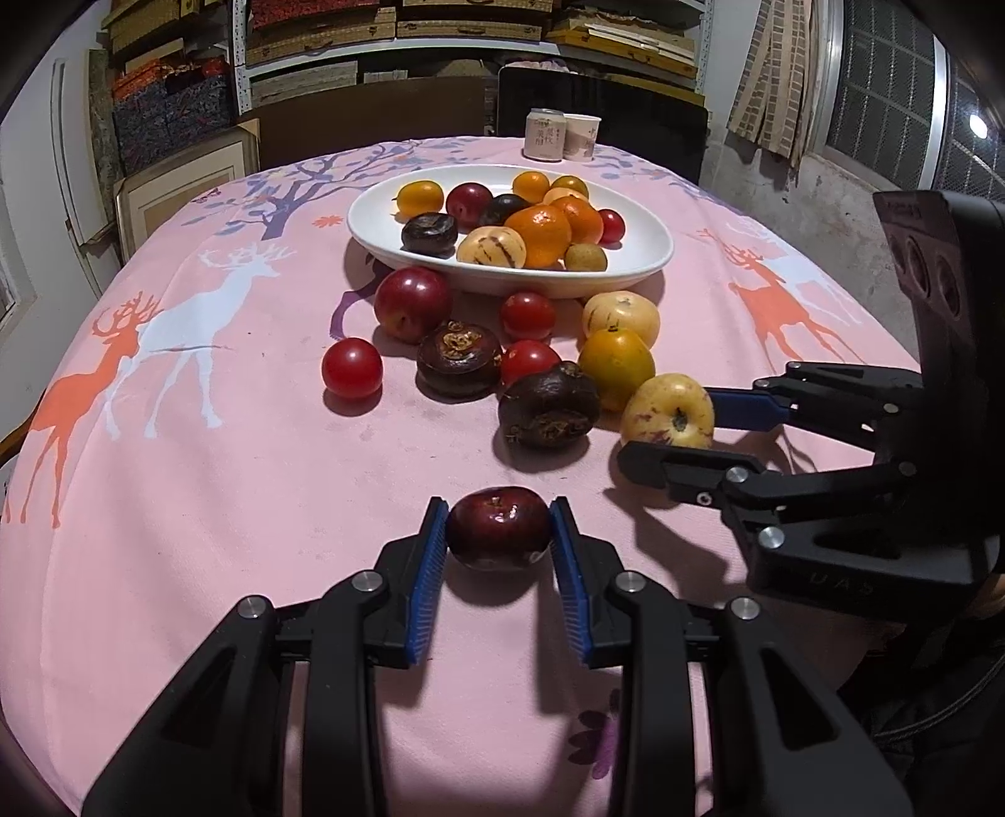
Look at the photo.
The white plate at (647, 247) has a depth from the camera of 10.8in.
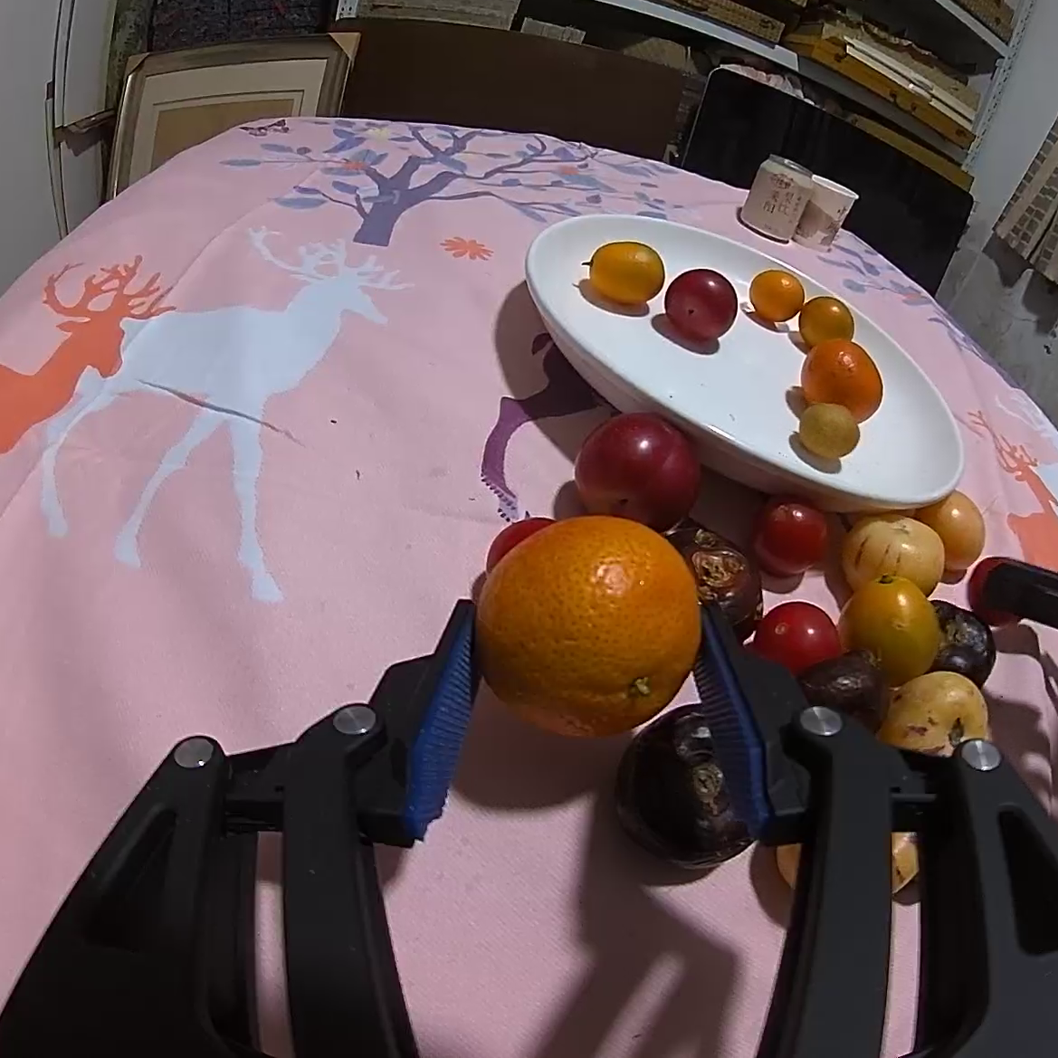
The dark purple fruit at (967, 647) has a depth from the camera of 6.6in.
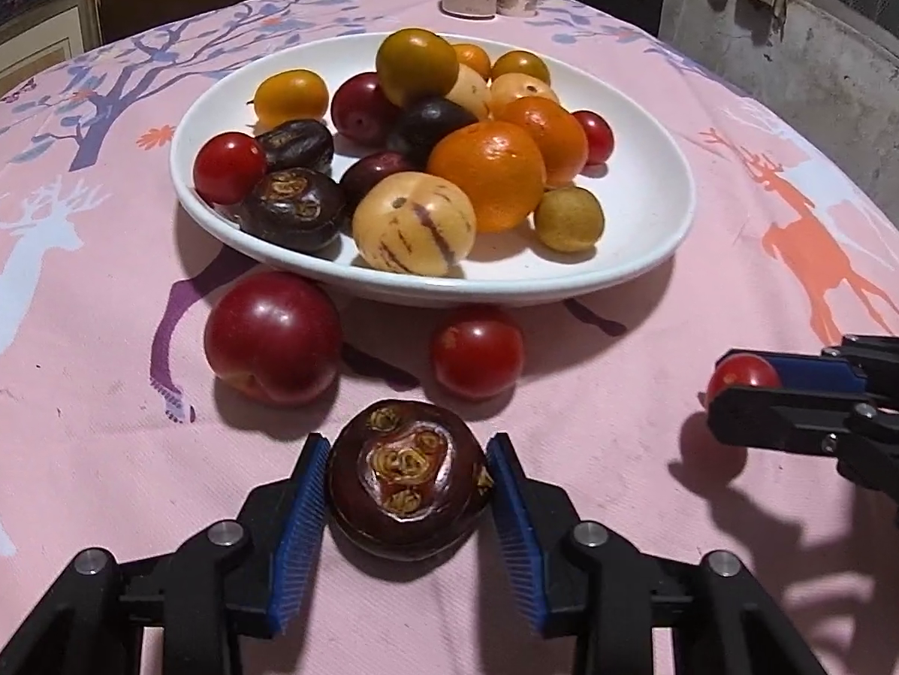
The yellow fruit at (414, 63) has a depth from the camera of 6.7in.
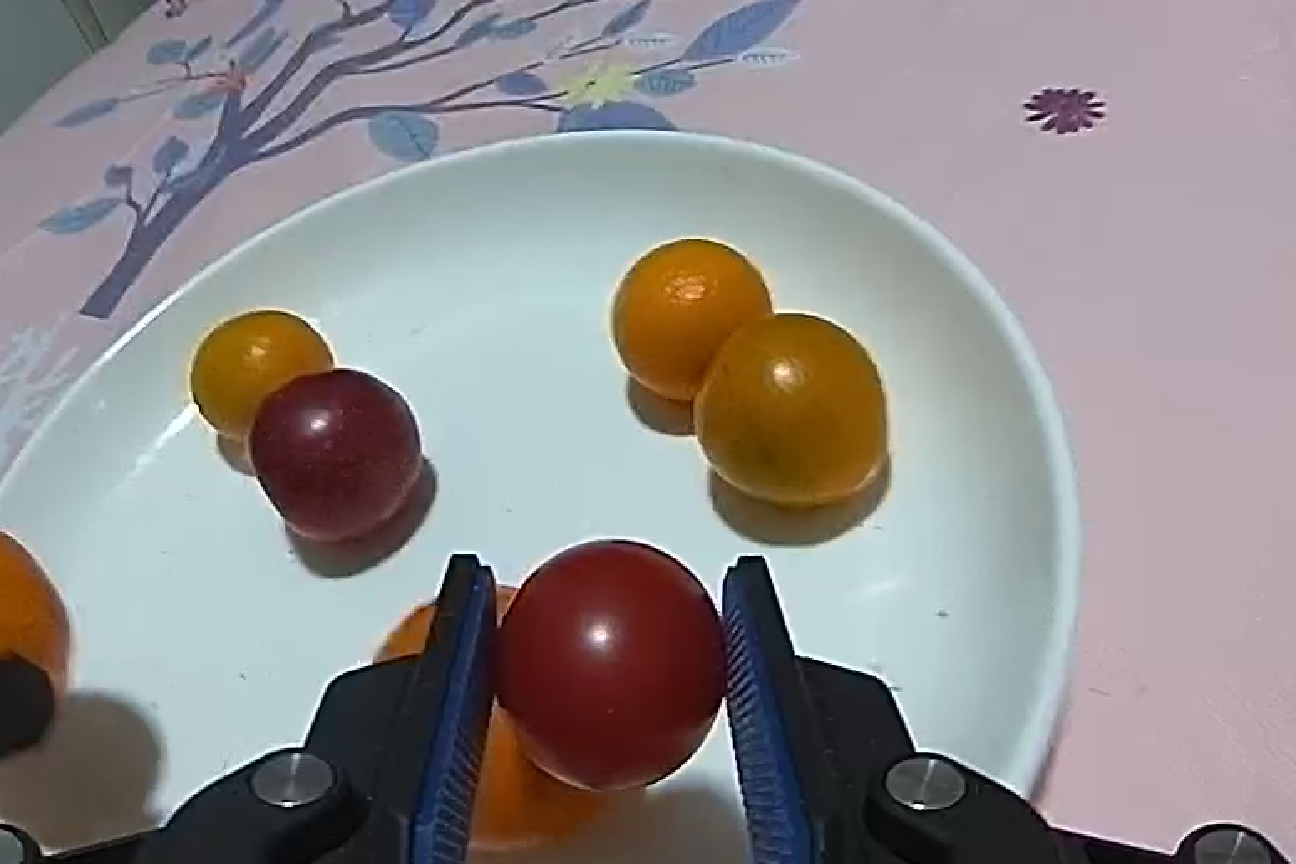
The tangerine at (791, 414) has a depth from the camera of 7.4in.
